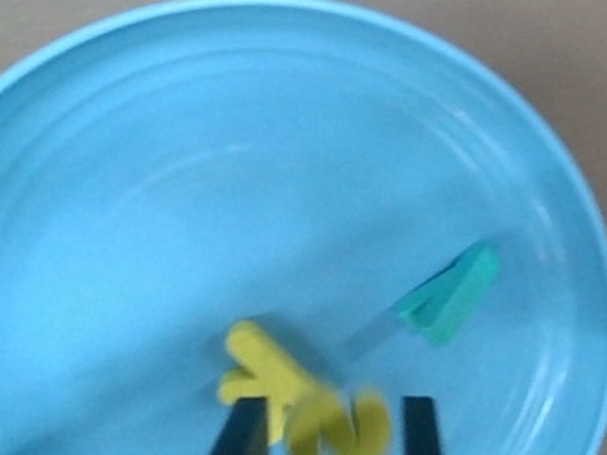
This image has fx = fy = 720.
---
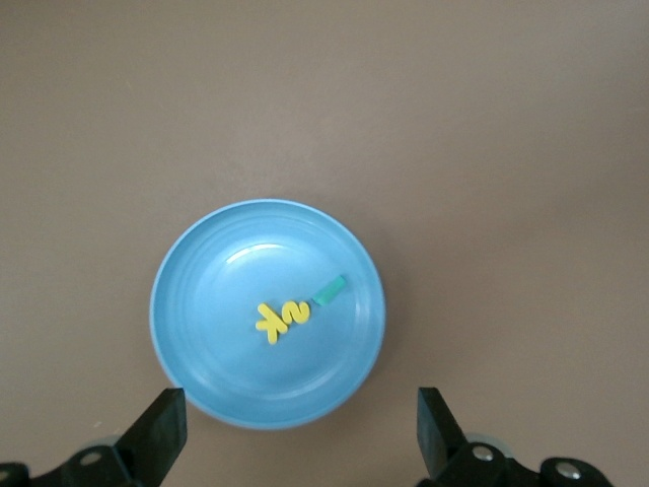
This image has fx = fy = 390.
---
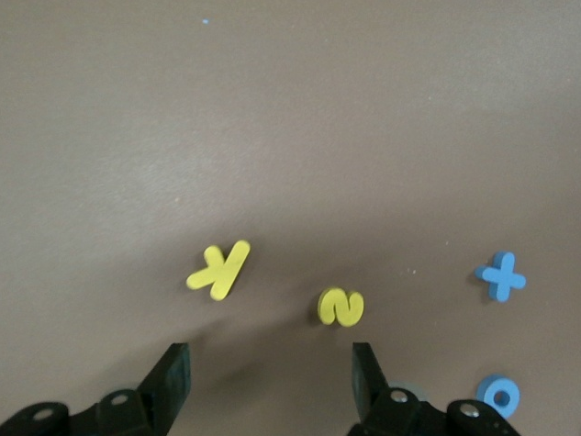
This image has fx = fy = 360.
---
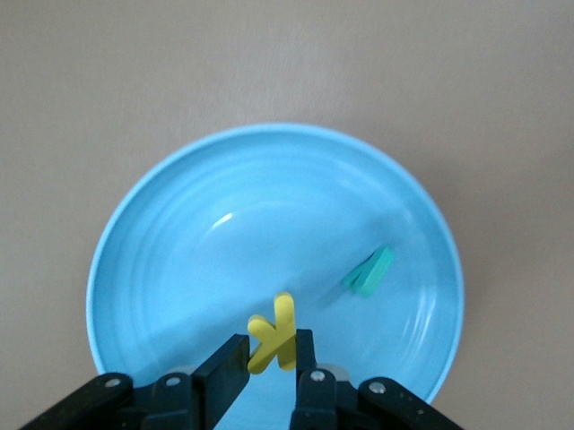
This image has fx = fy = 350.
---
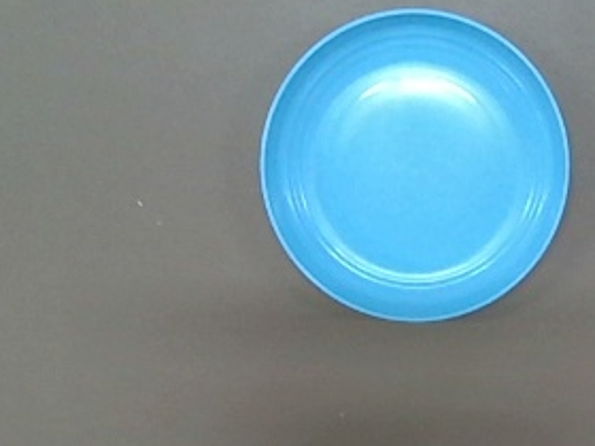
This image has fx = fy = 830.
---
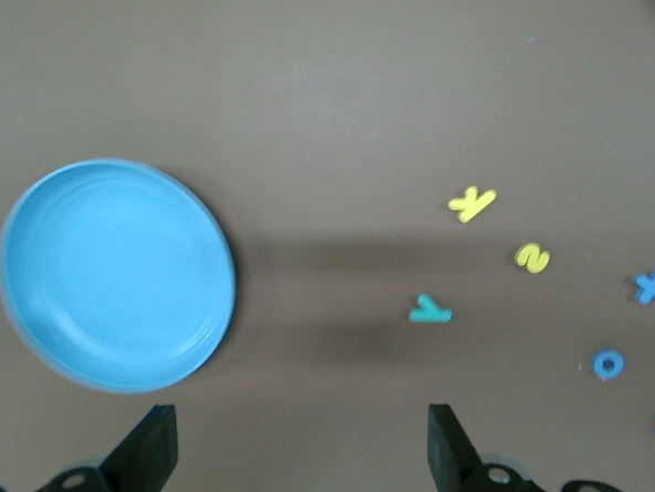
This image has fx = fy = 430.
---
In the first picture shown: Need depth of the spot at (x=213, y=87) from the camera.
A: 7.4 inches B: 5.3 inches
A
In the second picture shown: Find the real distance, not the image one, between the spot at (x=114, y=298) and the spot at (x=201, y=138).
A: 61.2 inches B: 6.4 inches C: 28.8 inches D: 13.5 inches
B
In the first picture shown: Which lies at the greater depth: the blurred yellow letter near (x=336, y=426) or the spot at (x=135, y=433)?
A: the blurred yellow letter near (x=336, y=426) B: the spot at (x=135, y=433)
B
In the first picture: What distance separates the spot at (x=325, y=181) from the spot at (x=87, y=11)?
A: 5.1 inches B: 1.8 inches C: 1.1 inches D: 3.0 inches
D
